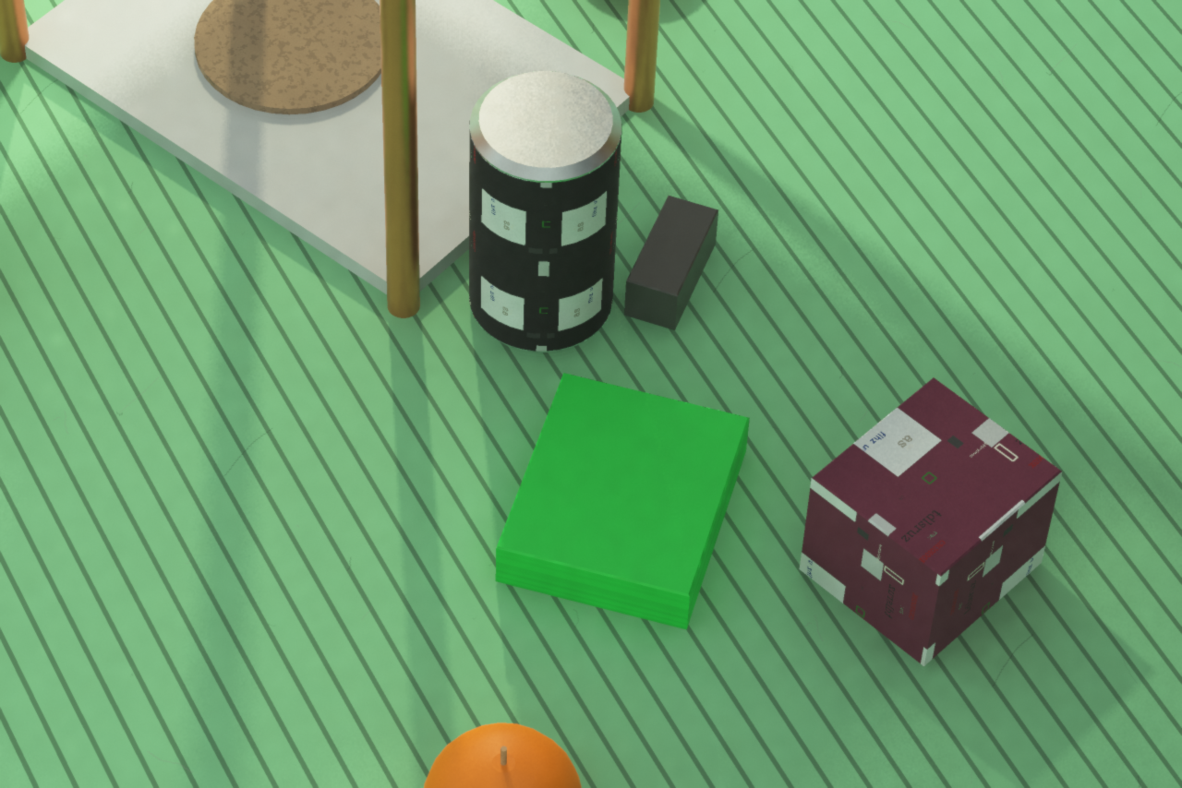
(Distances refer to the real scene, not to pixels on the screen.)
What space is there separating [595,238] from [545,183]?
5.1 centimetres

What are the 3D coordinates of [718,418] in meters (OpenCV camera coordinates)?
(0.056, 0.011, 1.464)

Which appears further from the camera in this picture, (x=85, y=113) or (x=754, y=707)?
(x=85, y=113)

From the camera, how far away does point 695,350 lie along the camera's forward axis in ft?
4.994

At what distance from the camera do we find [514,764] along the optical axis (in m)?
1.308

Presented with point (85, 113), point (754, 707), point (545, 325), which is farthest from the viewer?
point (85, 113)

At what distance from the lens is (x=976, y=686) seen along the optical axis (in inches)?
55.48

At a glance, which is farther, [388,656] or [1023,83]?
[1023,83]

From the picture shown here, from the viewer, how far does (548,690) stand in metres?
1.401

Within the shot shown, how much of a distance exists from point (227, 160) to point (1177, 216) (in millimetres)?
451

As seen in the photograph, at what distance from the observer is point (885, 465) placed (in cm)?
139.9

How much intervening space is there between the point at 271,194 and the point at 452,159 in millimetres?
88

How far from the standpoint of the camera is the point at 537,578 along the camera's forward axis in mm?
1424

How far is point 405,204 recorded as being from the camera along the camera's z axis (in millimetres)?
1470

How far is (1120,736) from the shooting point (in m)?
1.395

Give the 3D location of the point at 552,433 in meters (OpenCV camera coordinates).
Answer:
(-0.017, 0.017, 1.456)

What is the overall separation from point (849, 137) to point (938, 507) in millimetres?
283
